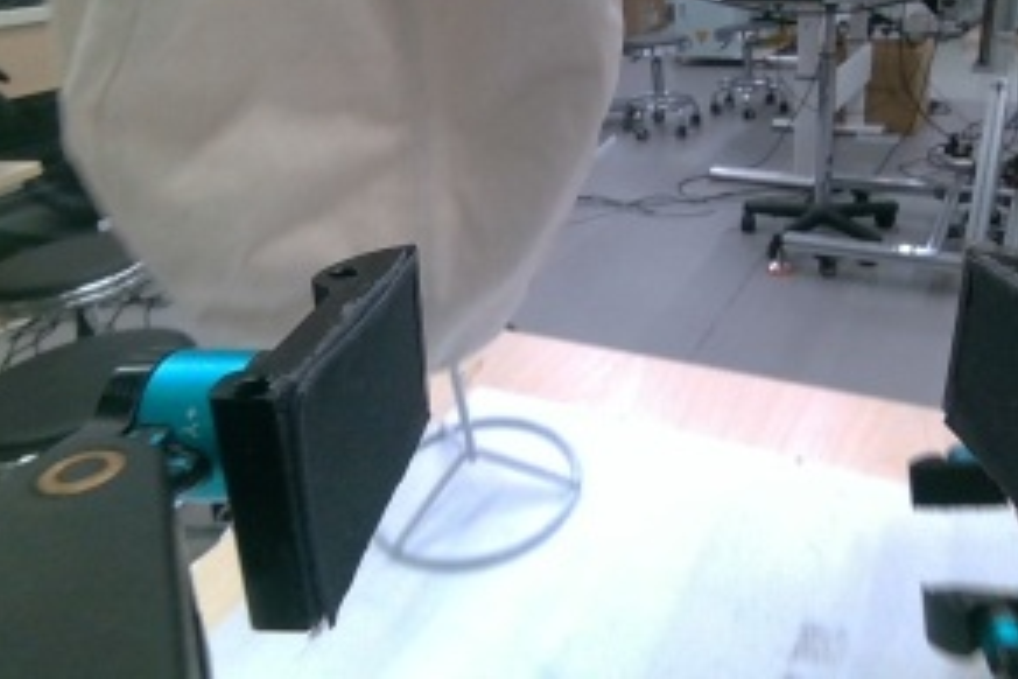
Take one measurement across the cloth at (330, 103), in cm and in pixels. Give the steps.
Actual size ≈ 17.5 cm
Edge pixels: (64, 103), (606, 103)
Size in the image = 606 − 64 = 542 px
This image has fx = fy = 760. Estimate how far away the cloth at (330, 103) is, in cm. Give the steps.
Distance = focal length × actual size / size in the image = 760 × 17.5 / 542 = 24.5 cm
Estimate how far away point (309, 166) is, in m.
0.265
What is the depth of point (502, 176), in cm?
27.7
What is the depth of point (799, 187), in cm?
276.9
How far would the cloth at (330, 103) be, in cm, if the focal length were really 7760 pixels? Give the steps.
Distance = focal length × actual size / size in the image = 7760 × 17.5 / 542 = 250.6 cm
